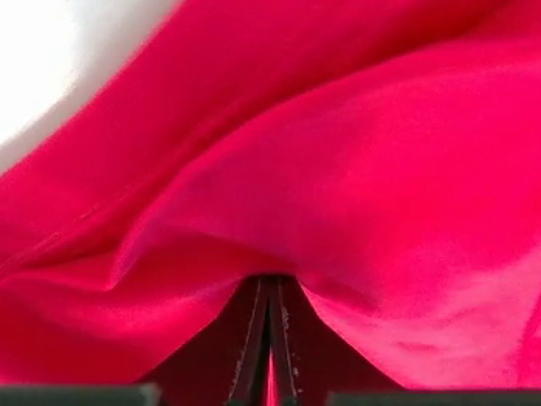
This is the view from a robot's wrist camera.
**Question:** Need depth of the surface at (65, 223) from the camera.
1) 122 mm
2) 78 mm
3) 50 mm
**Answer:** 1

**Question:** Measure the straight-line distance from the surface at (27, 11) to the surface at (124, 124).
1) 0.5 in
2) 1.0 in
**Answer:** 2

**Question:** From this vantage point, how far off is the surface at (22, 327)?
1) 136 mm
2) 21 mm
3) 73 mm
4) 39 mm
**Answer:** 1

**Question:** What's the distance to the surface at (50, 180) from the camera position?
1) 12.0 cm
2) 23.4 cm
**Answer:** 1

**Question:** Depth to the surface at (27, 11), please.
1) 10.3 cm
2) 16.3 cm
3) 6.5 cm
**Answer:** 1

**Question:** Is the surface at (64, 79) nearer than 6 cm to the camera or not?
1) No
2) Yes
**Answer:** 1

